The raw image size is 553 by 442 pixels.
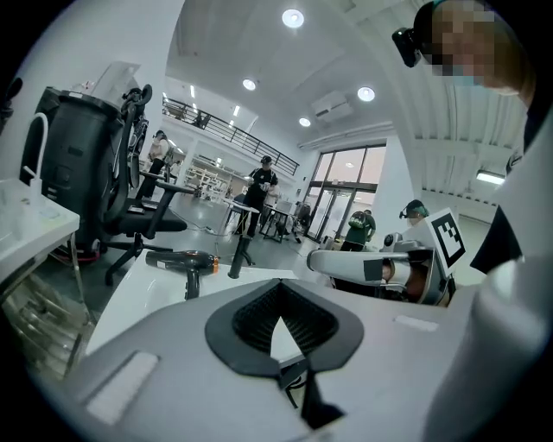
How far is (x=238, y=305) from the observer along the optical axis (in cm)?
6.7

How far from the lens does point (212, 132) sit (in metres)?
4.391

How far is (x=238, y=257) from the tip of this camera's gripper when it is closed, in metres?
0.394

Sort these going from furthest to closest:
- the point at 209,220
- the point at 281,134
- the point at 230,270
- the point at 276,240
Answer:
the point at 281,134, the point at 276,240, the point at 209,220, the point at 230,270

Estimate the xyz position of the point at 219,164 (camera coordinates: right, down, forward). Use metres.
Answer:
(-2.497, -2.227, 4.966)

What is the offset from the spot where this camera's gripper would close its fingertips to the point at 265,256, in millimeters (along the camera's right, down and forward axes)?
(-218, 583, 1938)

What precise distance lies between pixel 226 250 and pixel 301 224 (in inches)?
163.59

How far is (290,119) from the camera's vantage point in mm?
4954

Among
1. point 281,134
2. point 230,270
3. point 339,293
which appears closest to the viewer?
point 339,293

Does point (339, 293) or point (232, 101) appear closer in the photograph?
point (339, 293)

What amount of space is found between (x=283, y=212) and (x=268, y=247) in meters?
0.816

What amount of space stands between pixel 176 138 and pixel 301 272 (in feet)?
19.827

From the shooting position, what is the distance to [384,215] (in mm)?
2955

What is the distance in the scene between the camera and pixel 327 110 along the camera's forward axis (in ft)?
12.174

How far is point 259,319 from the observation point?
76 mm

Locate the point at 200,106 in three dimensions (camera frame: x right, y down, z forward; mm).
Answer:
(-3216, -4548, 3878)

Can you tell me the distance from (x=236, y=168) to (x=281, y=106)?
10.625 feet

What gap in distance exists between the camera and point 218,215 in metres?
3.286

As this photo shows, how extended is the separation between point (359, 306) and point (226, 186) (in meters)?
5.851

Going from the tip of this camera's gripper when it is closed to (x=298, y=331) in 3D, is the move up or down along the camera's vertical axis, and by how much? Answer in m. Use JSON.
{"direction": "down", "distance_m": 0.032}

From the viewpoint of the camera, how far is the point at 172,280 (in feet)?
1.008

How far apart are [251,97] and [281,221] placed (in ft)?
16.856

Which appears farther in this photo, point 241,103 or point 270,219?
point 241,103

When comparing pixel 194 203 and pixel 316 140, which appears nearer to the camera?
pixel 194 203

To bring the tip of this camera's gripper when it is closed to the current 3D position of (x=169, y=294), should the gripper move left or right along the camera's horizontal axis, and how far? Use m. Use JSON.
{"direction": "left", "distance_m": 0.302}

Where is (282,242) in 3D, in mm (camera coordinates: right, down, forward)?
(86, 629, 3279)

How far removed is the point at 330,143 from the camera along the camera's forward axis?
16.755 feet
